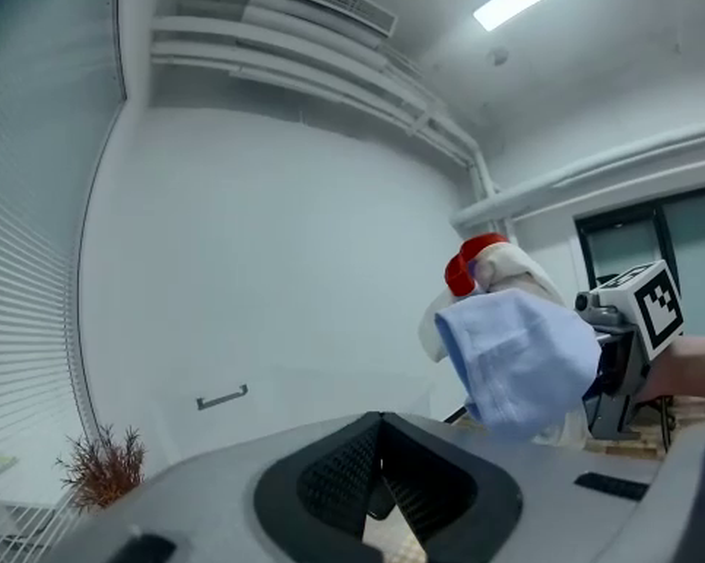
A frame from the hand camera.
* **distance from camera to the point at x=333, y=115:** 160 centimeters
* **nearest to cam (the point at x=524, y=223|the point at x=343, y=299):** the point at x=343, y=299
* **distance camera to the point at x=235, y=261:** 108 centimeters
* **the point at x=247, y=276 observed depth:** 109 centimeters
* **the point at x=210, y=253/the point at x=476, y=197 farther from lens:** the point at x=476, y=197
* **the point at x=343, y=299–the point at x=333, y=115 distance:** 148 centimeters
